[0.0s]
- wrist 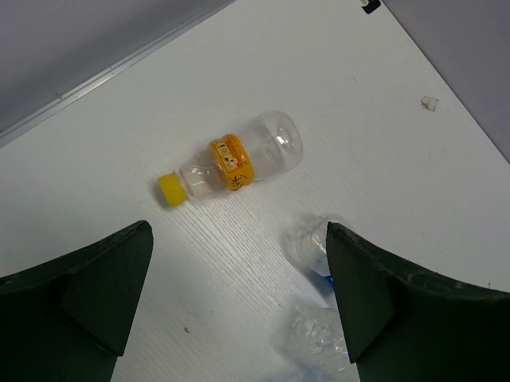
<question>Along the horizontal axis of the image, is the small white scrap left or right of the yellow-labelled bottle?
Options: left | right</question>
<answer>right</answer>
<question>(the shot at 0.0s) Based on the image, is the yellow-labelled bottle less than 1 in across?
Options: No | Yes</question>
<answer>No</answer>
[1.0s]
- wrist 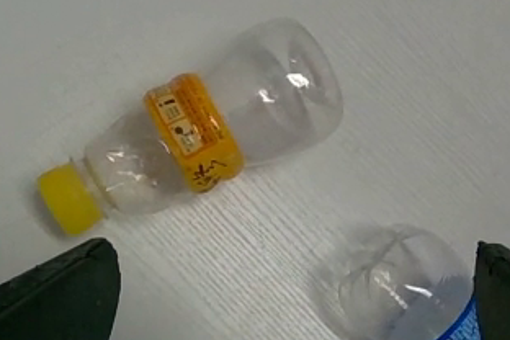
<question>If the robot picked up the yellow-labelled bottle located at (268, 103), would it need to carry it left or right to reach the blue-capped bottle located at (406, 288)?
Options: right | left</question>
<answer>right</answer>
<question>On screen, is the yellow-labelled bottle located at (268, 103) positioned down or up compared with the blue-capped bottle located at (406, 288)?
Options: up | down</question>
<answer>up</answer>
